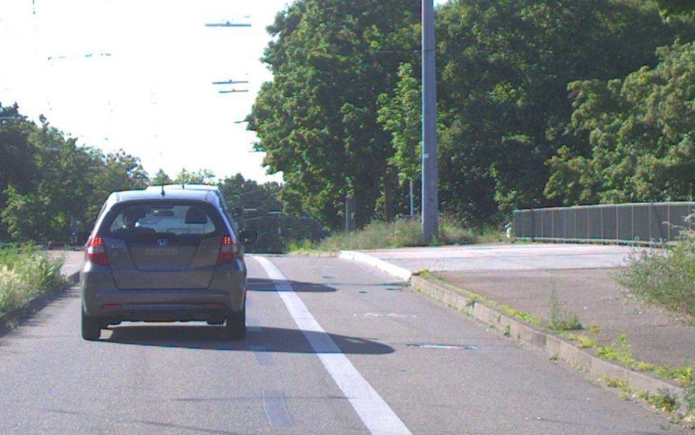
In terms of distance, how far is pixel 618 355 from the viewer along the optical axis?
887 inches

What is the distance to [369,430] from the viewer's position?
1629cm

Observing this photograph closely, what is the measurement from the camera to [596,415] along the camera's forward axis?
17921 mm

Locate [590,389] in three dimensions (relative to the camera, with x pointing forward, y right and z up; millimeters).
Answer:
(20505, 1914, -1346)

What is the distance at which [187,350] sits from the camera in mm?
24777

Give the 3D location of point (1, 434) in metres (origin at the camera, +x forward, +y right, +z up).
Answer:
(15.73, -2.11, -1.31)

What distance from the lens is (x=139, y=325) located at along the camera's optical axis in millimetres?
25751

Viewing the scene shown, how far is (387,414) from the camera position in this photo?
17.5 meters

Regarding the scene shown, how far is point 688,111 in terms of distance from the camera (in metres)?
68.7

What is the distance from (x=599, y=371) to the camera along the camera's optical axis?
74.5 ft

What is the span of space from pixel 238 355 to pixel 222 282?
1.38 meters

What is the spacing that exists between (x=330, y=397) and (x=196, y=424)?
2.48m

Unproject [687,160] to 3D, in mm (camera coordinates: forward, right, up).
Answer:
(69021, 8973, 1500)

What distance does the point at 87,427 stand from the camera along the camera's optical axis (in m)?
16.3
